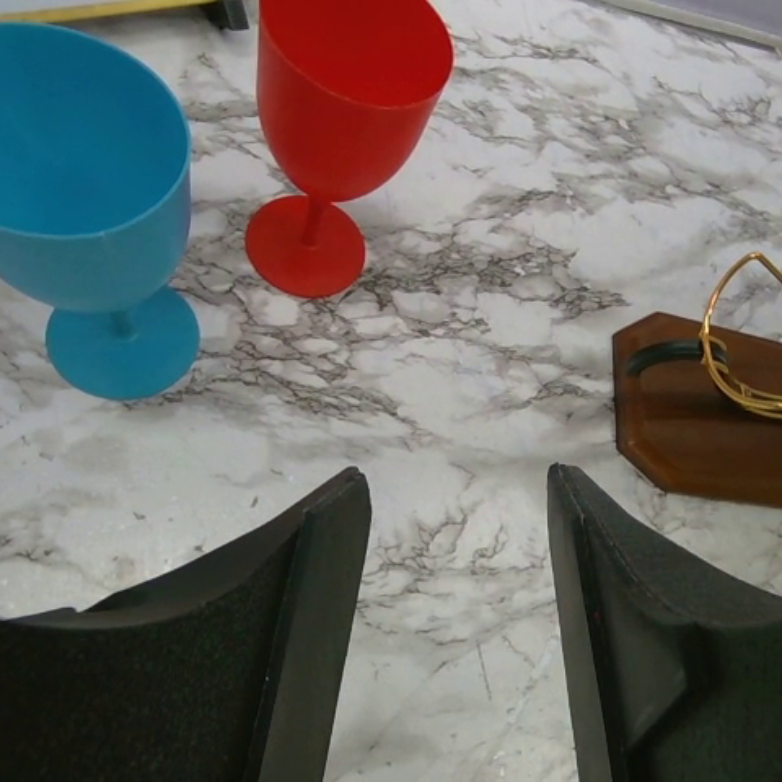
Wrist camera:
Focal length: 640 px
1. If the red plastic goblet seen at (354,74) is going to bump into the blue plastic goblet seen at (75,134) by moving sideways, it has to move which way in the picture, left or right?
left
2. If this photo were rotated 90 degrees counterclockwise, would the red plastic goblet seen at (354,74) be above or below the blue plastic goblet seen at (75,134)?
above
